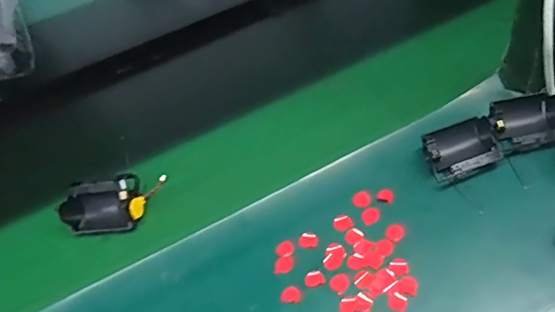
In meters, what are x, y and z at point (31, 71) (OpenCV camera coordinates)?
(-0.315, -0.107, 0.712)

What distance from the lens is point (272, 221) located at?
1.542 feet

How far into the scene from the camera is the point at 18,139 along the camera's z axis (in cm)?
69.9

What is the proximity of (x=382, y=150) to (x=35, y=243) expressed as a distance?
1.258ft

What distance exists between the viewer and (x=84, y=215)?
529mm

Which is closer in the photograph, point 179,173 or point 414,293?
point 414,293

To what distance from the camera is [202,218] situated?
57.4 centimetres

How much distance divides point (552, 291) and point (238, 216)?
0.299 m

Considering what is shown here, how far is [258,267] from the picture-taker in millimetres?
443

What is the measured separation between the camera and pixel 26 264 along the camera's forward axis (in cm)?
54.6

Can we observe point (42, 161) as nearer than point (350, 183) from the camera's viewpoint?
No

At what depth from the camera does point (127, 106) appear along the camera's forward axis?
77.8 cm

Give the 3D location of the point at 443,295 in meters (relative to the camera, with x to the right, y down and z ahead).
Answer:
(0.144, 0.121, 0.391)

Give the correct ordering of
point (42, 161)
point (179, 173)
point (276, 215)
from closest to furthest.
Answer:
point (276, 215) → point (179, 173) → point (42, 161)

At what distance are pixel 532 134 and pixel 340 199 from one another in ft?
0.695

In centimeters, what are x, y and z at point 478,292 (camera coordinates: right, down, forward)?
(17.5, 11.9, 38.7)

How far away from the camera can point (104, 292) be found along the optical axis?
459 millimetres

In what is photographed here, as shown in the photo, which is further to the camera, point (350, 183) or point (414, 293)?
point (350, 183)

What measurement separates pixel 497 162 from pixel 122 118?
558mm

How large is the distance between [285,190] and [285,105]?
0.398ft

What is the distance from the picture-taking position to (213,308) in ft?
1.395

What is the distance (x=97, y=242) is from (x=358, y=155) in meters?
0.293

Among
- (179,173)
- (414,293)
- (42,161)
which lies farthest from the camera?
(42,161)
